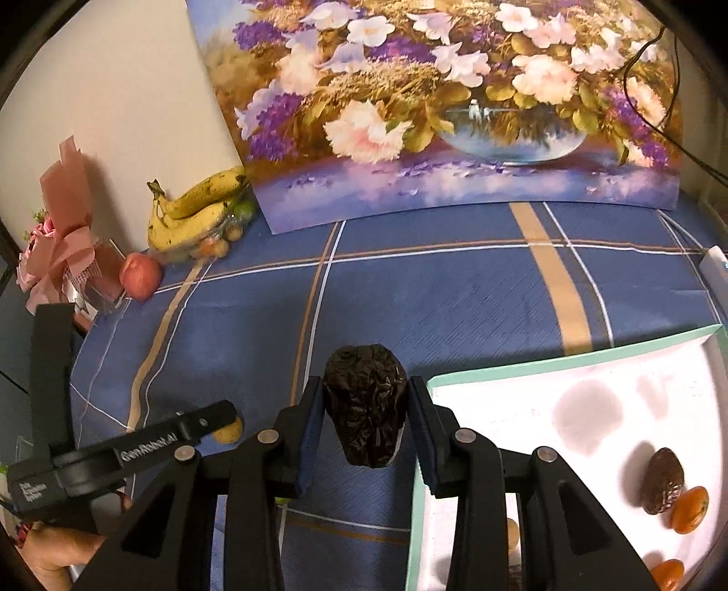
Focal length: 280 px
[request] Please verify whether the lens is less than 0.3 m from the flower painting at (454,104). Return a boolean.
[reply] True
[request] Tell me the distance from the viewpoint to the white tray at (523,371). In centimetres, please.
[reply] 14.2 cm.
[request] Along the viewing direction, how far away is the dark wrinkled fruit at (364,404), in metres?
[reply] 0.102 m.
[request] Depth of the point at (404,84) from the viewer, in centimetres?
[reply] 19.7 cm.
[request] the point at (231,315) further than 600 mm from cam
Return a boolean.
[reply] False
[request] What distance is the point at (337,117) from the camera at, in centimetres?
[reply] 23.0 cm.
